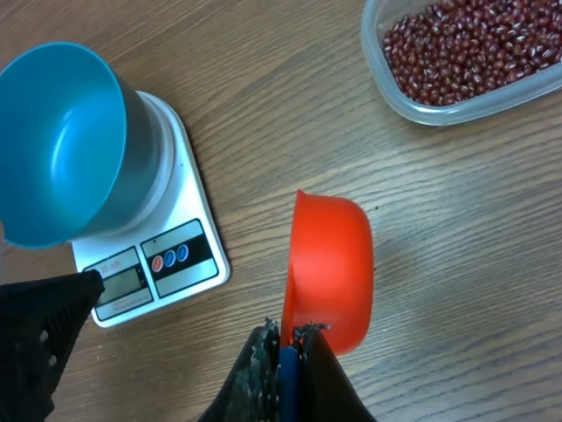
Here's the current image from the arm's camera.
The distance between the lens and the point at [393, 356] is 30.1 centimeters.
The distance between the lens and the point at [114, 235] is 37.6 centimeters.
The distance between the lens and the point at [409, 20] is 28.6 centimeters.
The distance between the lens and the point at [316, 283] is 12.4 centimeters.
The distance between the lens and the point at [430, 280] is 29.8 centimeters.
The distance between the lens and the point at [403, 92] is 27.7 centimeters.
